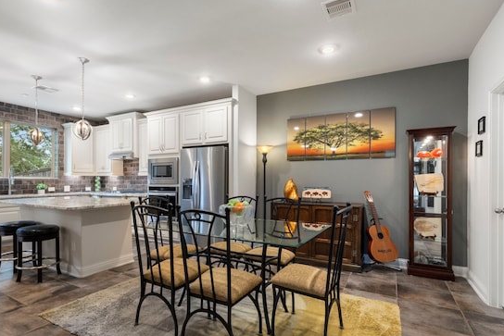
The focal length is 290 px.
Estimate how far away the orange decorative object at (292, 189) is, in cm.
431.2
